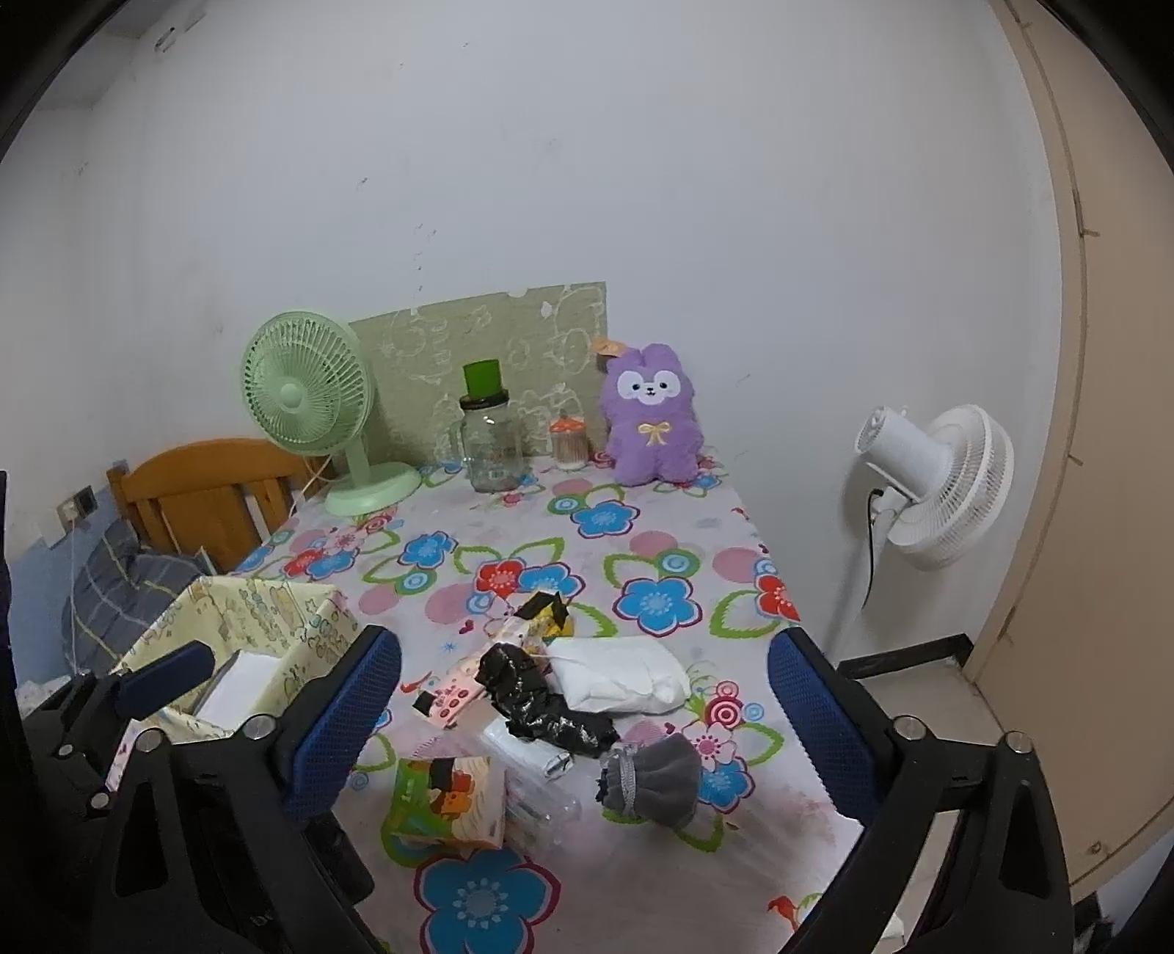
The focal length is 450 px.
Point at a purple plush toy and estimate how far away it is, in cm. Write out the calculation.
Location: (646, 398)
Endpoints: (608, 421), (692, 410)
Apparent size = √((692 − 608)² + (421 − 410)²) = 85 px
Actual size ≈ 12.3 cm
Depth = focal length × actual size / apparent size = 450 × 12.3 / 85 = 65.1 cm
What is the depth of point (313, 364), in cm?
49.1
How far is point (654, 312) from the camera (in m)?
0.661
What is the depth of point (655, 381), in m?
0.630
